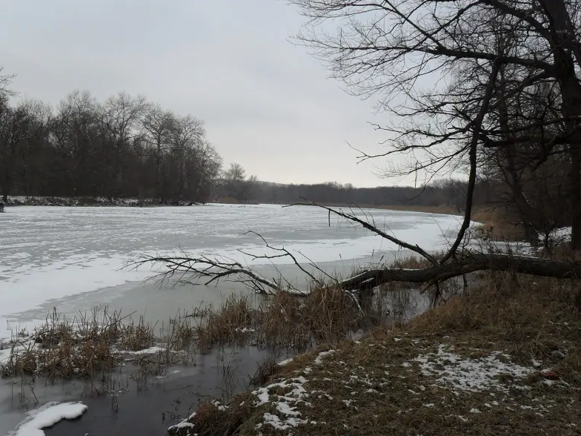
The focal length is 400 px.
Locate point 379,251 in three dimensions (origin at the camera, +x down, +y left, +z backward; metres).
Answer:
(1.29, -3.39, -15.23)

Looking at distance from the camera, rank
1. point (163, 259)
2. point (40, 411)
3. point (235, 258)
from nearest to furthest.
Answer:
point (40, 411), point (163, 259), point (235, 258)

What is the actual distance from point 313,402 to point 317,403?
0.04 m

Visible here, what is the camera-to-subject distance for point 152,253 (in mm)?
12528

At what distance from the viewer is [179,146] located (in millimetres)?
65426

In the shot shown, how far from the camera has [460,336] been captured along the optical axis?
4.73m

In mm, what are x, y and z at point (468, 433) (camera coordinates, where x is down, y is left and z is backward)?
(1454, -1204, -2679)

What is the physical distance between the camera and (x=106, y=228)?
67.6 ft

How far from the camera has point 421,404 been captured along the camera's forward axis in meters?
3.10

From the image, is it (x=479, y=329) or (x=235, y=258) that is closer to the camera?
(x=479, y=329)

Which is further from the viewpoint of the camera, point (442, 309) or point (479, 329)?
point (442, 309)

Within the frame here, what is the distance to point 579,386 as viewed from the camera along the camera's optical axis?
3333 millimetres

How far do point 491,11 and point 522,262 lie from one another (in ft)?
13.5

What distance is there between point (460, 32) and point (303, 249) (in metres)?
10.1

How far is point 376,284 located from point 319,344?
2.06 m

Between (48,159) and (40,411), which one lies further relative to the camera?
(48,159)

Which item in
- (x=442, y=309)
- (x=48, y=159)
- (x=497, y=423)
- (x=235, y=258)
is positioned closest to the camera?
(x=497, y=423)

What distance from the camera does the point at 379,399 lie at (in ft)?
10.6

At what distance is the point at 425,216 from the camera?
169 feet

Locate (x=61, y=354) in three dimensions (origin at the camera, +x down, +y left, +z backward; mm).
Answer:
(1717, 2870, -5004)

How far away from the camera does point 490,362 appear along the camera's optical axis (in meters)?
3.88

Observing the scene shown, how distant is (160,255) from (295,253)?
4.64 meters

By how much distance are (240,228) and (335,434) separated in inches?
815
